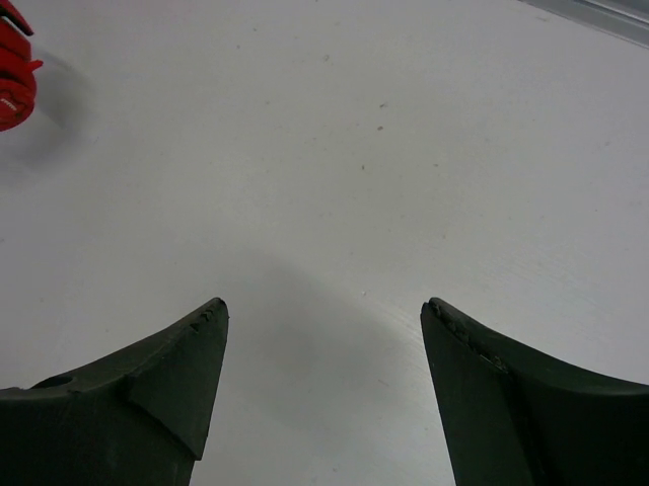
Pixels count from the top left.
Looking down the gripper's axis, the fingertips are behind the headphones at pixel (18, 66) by 263 millimetres.
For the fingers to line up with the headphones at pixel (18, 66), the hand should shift 263 millimetres to the left.
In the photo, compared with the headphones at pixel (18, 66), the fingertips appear lower.
